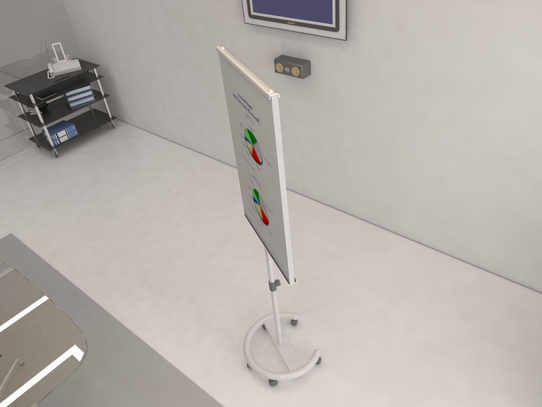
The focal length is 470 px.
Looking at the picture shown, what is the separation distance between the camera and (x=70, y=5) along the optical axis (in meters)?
5.77

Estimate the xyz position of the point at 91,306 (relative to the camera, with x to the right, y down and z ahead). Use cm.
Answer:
(-147, 84, 383)

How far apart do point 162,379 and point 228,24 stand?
298 cm

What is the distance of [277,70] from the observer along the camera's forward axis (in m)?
3.92

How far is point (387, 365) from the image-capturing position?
3165 millimetres

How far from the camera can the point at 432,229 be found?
389 cm

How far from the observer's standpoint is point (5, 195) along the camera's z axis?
207 inches

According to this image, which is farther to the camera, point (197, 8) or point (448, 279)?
point (197, 8)

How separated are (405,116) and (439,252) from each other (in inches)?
48.3

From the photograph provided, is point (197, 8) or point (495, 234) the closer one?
point (495, 234)

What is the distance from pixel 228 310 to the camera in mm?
3665

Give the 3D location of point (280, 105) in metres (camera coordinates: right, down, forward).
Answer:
(0.08, -0.90, 4.29)

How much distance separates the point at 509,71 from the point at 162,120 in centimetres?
405

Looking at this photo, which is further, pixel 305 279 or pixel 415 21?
pixel 305 279

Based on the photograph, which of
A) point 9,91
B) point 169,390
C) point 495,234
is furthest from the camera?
point 9,91

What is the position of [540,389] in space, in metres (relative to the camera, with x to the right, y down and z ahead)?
(1.68, 1.16, 2.93)

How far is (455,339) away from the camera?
3274 mm

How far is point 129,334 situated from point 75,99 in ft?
11.5

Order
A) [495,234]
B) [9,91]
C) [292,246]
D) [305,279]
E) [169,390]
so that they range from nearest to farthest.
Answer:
[169,390] → [495,234] → [305,279] → [292,246] → [9,91]

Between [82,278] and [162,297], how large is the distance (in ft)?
2.66

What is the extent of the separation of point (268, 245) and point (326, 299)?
1.24 meters

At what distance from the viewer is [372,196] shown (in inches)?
163

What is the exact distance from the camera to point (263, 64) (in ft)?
13.6
